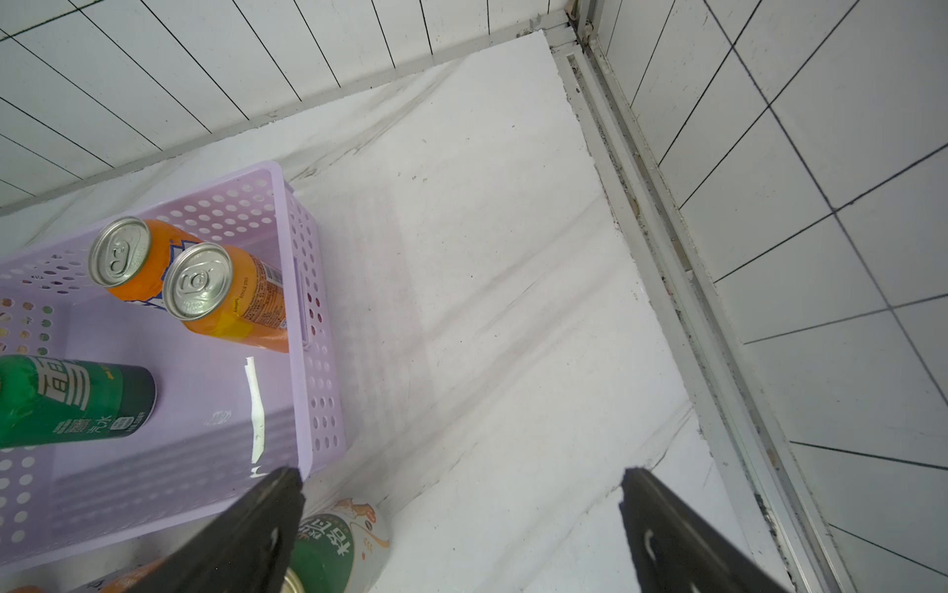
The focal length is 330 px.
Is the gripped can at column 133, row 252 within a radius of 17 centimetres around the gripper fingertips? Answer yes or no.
No.

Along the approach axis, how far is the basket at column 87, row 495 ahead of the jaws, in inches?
5.6 inches.

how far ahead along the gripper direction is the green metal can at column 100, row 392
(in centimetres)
15.8 centimetres.

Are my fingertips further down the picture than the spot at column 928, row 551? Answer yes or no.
No.

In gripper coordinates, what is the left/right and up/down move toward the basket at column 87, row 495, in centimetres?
36.7 centimetres to the left, 21.7 centimetres down.

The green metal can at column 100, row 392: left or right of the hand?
Left.

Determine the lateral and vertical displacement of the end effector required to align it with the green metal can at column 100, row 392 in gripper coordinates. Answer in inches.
12.5 inches to the left, 4.3 inches down.

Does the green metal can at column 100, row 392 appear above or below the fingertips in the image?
Above.

